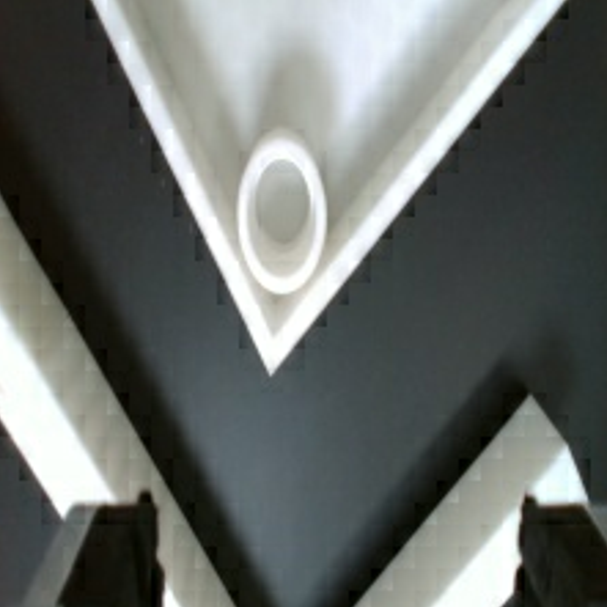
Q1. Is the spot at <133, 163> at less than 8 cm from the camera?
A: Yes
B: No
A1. B

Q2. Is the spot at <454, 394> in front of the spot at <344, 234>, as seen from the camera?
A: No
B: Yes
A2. A

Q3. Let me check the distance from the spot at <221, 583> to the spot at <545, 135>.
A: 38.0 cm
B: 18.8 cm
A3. B

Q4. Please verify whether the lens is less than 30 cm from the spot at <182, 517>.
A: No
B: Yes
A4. B

